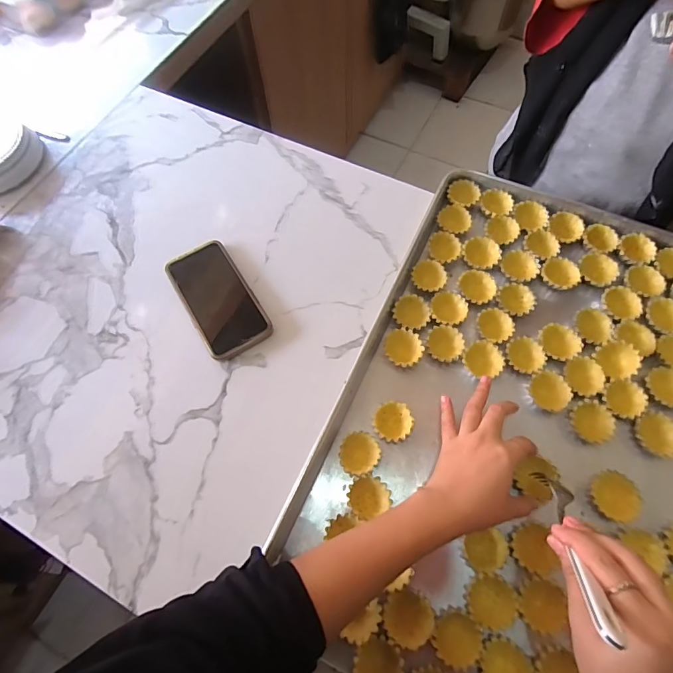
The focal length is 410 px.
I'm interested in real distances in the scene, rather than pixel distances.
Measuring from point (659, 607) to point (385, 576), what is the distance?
175 mm

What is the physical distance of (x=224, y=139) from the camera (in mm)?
621

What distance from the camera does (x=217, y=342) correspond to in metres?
0.51

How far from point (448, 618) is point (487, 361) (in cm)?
25.9

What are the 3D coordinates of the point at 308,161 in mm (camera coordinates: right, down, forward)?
(-40, -255, 598)

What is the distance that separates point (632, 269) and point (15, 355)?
76.7 centimetres

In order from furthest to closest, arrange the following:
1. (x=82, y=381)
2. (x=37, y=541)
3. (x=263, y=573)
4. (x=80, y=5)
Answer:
(x=80, y=5), (x=82, y=381), (x=37, y=541), (x=263, y=573)

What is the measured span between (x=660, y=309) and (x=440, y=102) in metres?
1.56

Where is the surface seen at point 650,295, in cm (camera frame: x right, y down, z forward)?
(37.9, -5.0, 49.6)

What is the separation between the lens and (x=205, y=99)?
0.83m

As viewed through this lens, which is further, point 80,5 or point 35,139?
point 80,5

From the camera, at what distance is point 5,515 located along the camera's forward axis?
42.9 cm

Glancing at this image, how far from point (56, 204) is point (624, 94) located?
0.73 metres

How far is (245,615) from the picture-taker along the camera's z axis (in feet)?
0.89

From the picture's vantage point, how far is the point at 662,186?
481 mm

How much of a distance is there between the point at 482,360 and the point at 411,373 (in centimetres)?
8.1

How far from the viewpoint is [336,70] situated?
3.951 feet

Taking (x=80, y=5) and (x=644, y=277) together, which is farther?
(x=80, y=5)

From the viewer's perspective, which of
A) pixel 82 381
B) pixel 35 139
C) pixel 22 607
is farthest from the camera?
pixel 22 607

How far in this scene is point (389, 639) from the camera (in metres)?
0.36

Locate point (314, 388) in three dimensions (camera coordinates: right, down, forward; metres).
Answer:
(-0.025, 0.058, 0.460)

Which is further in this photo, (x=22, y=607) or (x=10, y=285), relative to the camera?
(x=22, y=607)

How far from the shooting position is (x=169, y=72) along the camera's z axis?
70.6cm
